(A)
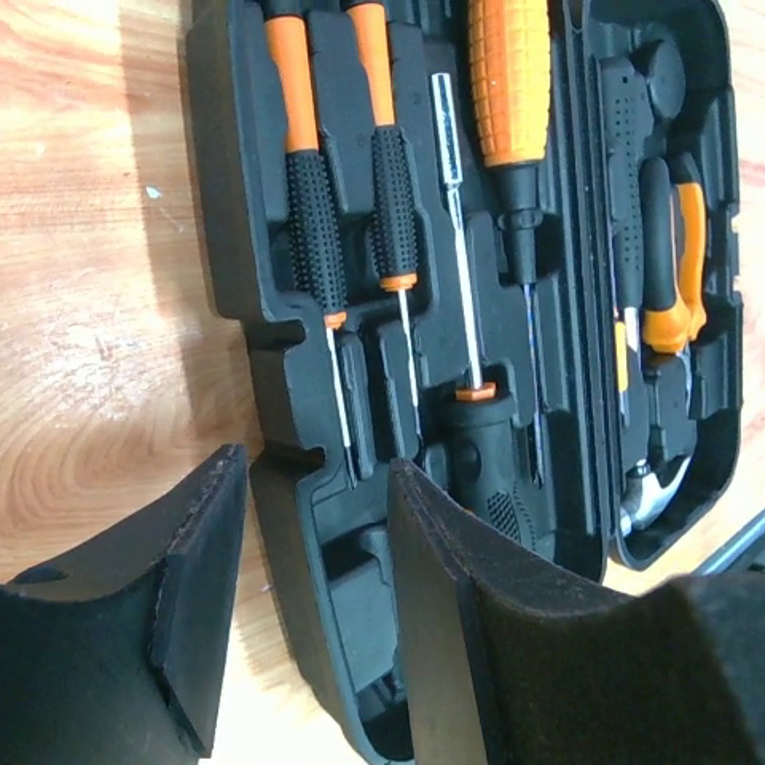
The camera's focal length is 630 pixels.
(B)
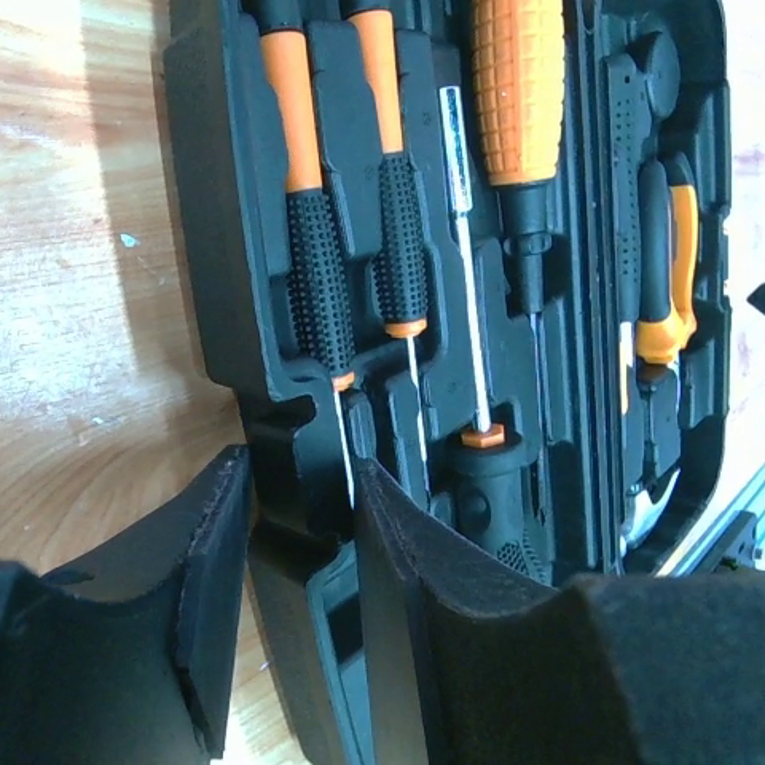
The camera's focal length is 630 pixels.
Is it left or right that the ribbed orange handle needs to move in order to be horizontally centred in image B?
Left
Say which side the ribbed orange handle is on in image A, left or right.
Right
